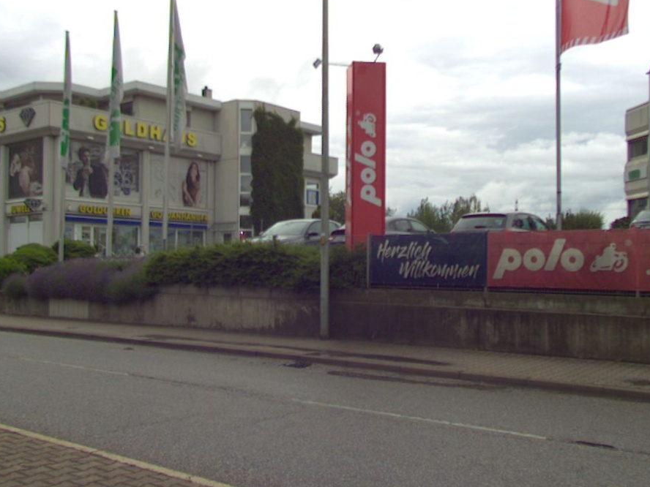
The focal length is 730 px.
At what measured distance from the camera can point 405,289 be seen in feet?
46.0

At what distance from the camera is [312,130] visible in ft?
192

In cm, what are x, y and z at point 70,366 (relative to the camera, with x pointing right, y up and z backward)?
(-393, -185, -1105)

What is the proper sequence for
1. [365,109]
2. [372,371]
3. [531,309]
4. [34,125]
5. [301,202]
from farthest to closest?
1. [301,202]
2. [34,125]
3. [365,109]
4. [531,309]
5. [372,371]

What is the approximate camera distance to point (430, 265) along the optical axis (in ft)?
45.2

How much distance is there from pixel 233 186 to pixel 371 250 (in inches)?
1416

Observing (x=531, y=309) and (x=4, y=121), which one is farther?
(x=4, y=121)

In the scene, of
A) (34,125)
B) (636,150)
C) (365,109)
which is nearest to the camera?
(365,109)

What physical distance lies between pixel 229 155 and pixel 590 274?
39.9 metres

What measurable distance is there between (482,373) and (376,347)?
3509 mm

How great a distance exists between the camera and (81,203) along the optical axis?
42089 millimetres

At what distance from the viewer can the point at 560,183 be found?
1320cm

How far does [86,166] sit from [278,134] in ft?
46.7

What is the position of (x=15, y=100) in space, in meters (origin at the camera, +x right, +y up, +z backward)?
(-20.12, 9.01, -46.38)

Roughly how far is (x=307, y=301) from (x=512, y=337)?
4.48 m

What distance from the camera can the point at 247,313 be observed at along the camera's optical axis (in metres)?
16.3

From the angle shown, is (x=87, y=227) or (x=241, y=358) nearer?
(x=241, y=358)

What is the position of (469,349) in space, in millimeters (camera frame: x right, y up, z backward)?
(2509, -1812, -12931)

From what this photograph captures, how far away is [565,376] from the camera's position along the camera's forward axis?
10.2 metres

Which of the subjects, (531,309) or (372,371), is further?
(531,309)

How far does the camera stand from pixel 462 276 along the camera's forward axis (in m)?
13.4

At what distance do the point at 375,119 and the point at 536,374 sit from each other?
7.10m

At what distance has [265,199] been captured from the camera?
4993 cm
